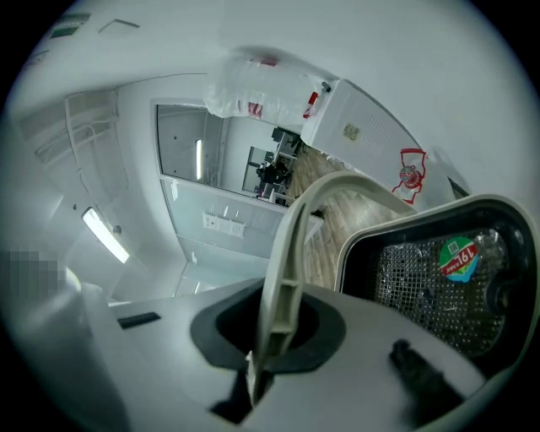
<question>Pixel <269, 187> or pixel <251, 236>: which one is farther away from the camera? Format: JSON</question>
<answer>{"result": "pixel <269, 187>"}</answer>
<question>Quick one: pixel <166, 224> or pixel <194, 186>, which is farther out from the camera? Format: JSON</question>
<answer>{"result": "pixel <166, 224>"}</answer>
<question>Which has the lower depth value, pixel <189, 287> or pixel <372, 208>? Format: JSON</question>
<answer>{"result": "pixel <372, 208>"}</answer>
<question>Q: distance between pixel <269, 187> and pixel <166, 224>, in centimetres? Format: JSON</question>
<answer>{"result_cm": 361}</answer>
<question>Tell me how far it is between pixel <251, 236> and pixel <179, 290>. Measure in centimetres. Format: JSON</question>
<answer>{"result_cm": 277}</answer>
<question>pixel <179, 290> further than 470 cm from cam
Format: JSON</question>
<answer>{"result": false}</answer>
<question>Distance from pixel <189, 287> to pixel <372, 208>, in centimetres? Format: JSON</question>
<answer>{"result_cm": 415}</answer>
